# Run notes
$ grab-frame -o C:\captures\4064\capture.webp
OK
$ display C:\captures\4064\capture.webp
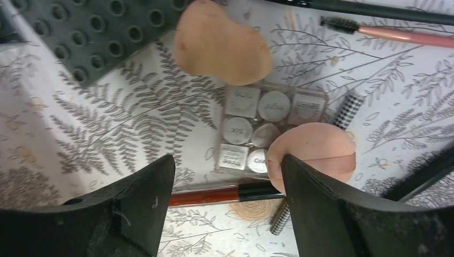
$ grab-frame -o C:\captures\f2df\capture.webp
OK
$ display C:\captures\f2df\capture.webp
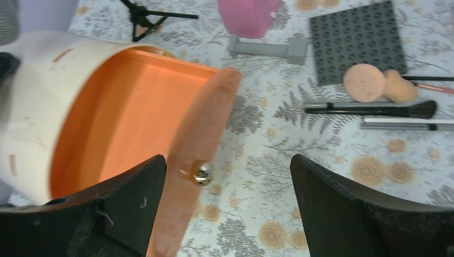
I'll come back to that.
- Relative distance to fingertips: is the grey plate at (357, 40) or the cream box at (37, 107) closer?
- The cream box
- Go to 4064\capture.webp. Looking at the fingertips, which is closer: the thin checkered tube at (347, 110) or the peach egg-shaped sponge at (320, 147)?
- The peach egg-shaped sponge
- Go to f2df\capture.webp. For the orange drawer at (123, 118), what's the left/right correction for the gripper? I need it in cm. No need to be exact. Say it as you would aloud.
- Twelve centimetres left
